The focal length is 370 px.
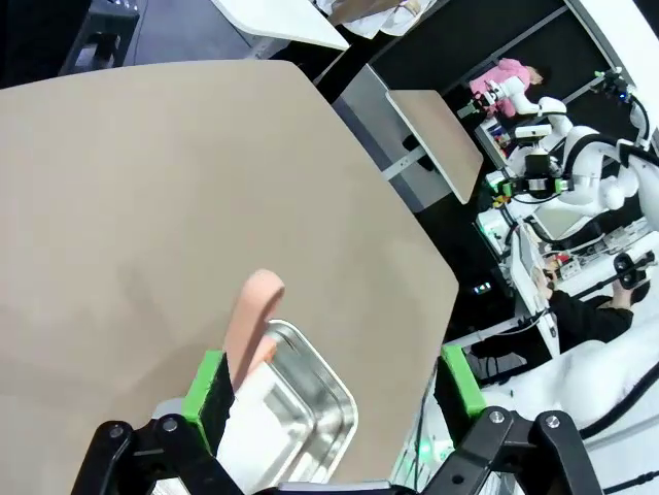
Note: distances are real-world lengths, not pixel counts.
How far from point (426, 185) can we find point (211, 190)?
3.456 meters

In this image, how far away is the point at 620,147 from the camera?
1.804 feet

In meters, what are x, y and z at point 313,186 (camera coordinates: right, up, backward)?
(-0.022, 0.099, -0.551)

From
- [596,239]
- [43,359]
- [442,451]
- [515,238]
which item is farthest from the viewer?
[596,239]

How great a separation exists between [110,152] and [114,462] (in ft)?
1.116

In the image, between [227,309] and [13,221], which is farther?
[227,309]

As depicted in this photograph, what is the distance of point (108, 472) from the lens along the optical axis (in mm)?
72

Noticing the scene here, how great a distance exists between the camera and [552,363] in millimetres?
584

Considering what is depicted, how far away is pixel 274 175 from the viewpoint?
49.8 centimetres

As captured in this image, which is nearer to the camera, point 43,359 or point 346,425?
point 43,359

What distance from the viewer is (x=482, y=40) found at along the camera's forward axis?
11.382ft

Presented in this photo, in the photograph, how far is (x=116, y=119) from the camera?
1.147ft

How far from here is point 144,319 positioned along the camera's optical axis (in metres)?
0.284

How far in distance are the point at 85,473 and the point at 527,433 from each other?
123 millimetres

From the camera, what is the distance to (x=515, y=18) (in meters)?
3.169

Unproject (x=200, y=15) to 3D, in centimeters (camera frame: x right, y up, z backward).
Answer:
(-84.9, 156.5, -203.1)

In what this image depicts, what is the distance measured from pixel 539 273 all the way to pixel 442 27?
3.195m

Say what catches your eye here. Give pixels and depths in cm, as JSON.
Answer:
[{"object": "pan", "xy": [309, 407], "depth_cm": 34.5}, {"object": "handle", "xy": [254, 322], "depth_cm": 18.5}]
